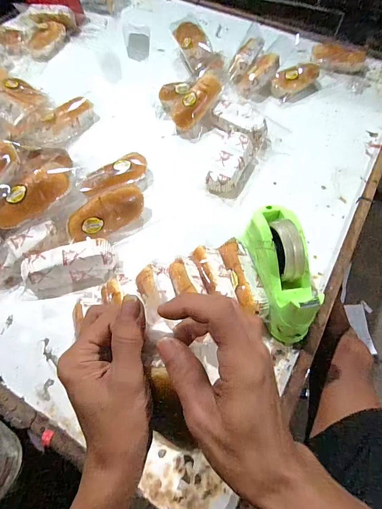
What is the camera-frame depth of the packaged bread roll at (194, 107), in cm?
69.2
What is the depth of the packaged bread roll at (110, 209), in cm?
54.6
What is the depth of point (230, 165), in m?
0.61
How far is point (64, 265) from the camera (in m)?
0.47
